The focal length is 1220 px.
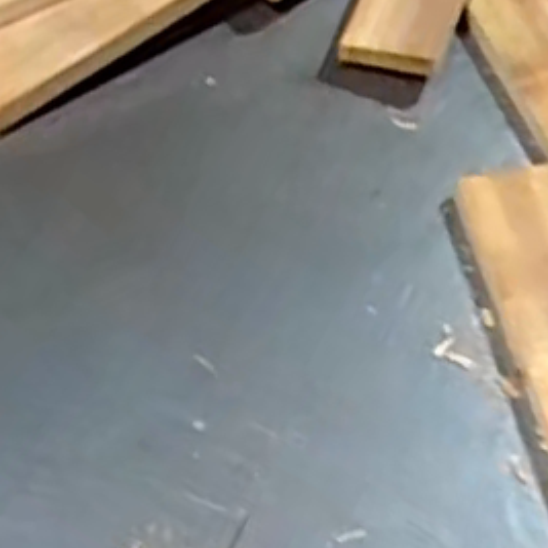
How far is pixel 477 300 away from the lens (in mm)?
614

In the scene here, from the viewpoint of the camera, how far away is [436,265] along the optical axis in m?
0.632

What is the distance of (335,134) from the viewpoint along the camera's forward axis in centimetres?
67.8

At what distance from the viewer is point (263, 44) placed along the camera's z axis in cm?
71.2

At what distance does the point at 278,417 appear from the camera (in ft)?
1.920

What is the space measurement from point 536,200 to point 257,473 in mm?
206

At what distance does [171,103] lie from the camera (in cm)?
68.8

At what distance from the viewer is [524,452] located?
0.564m

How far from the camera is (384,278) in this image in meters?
0.627

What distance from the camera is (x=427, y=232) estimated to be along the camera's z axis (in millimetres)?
643

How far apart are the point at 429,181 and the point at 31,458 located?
0.254 m

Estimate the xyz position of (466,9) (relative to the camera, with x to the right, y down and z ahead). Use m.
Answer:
(0.114, -0.156, 0.713)

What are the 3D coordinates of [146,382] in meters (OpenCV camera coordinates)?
(-0.061, 0.053, 0.597)

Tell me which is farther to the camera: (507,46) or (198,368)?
(507,46)

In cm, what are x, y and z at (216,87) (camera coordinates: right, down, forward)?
(-3.2, -10.6, 69.3)

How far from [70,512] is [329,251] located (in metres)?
0.187

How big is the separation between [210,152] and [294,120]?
0.175 ft

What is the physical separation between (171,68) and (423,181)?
0.161 meters

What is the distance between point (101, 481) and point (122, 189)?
16.5 centimetres
